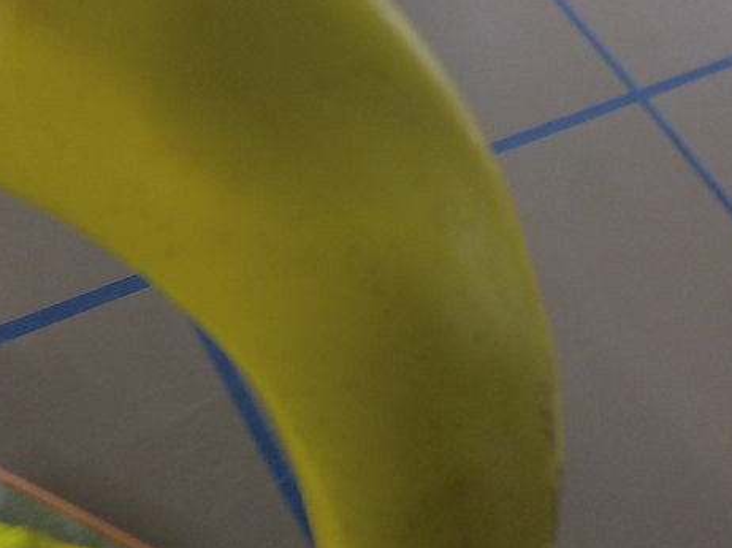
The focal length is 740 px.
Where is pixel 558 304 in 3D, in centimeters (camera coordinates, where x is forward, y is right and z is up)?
(48.8, 12.8, -2.0)

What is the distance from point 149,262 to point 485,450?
0.052 m

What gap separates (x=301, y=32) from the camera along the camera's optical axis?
8.1cm

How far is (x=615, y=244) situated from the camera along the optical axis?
0.521 m

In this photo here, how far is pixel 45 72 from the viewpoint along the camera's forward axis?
0.074 metres

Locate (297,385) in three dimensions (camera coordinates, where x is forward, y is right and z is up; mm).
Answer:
(97, -9, -15)

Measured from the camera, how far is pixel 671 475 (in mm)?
454

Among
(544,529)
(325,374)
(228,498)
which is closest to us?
(325,374)

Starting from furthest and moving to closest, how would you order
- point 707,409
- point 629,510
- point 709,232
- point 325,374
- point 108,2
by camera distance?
point 709,232 → point 707,409 → point 629,510 → point 325,374 → point 108,2

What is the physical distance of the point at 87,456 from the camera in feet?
1.246

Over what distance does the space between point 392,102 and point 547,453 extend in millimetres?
59

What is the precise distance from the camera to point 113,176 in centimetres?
8.1

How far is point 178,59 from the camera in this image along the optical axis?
0.075 m

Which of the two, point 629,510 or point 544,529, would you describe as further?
point 629,510

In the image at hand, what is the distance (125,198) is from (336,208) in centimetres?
2.4

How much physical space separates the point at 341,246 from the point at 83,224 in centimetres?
3.1

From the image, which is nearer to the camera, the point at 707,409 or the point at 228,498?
the point at 228,498

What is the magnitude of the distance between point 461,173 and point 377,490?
45 millimetres

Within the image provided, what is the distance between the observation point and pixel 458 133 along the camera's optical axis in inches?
3.85

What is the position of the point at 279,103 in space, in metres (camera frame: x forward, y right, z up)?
(0.080, -0.009, 0.019)

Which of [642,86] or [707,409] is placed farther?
[642,86]

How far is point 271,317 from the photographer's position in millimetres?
91

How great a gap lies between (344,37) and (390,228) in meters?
0.023
